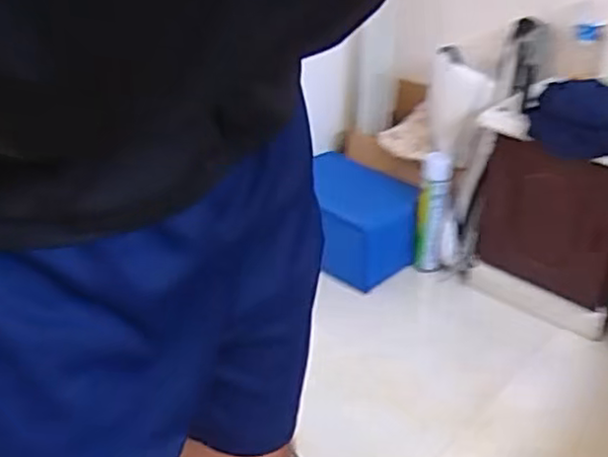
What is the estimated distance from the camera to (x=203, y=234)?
523 mm

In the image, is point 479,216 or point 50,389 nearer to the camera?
point 50,389

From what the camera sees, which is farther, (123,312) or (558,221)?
(558,221)

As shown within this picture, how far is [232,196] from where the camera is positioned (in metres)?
0.538

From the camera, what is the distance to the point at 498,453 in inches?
58.07

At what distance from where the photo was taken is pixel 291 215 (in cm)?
60.4

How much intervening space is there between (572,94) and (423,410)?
31.38 inches

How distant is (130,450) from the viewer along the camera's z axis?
524 mm

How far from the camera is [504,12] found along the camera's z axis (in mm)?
1794

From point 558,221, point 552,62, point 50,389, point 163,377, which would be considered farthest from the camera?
point 552,62

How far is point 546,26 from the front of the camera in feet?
5.757

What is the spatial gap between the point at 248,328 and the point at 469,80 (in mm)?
1415

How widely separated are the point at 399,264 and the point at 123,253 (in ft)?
4.882

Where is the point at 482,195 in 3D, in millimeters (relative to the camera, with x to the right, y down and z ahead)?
(465, -86, 1762)

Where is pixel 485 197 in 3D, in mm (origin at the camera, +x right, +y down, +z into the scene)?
(469, -80, 1748)

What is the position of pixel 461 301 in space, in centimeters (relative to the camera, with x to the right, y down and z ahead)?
(42.7, 19.6, 184.7)

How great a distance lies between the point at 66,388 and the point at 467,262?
1.551 meters

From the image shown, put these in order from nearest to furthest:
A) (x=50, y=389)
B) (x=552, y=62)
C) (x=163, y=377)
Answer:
(x=50, y=389) → (x=163, y=377) → (x=552, y=62)

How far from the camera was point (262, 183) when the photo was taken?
0.560 m

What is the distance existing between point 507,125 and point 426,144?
1.108ft

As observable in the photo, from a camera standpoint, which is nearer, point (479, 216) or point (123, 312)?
point (123, 312)

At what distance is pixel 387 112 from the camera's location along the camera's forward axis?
2123 mm

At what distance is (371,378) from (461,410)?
0.212 metres
